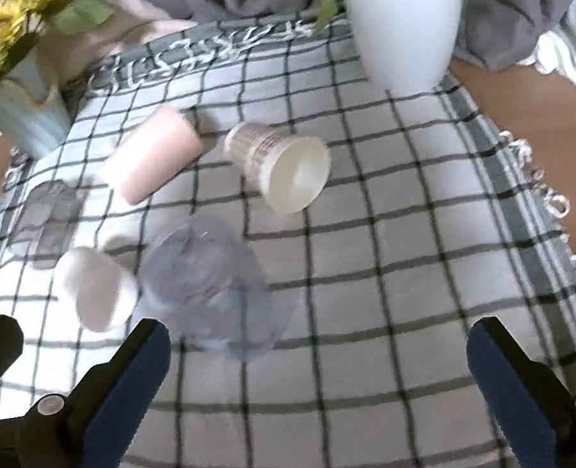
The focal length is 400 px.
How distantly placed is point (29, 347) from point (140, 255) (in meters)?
0.174

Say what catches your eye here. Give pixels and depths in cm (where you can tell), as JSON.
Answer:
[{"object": "paper cup", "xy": [281, 166], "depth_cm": 34.2}, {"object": "clear cup", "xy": [210, 284]}]

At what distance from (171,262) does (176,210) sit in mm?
199

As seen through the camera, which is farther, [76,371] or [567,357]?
[76,371]

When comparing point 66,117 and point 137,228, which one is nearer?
point 137,228

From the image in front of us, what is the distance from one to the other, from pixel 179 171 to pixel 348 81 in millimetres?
242

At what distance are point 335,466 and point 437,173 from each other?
0.284 m

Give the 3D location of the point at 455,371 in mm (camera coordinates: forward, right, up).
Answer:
(267, 125, -106)

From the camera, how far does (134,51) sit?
0.572 metres

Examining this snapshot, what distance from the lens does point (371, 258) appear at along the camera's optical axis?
1.107 feet

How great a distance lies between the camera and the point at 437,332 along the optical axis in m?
0.288

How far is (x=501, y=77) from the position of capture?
0.441 metres

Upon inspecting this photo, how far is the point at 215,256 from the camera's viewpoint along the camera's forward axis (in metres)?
0.222

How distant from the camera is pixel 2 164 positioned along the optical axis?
58.9cm

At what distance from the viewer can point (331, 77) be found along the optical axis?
492 mm

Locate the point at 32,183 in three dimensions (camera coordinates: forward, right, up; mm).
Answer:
(513, -395, 70)

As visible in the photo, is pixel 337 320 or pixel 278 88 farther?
pixel 278 88

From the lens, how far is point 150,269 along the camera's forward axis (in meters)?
0.226
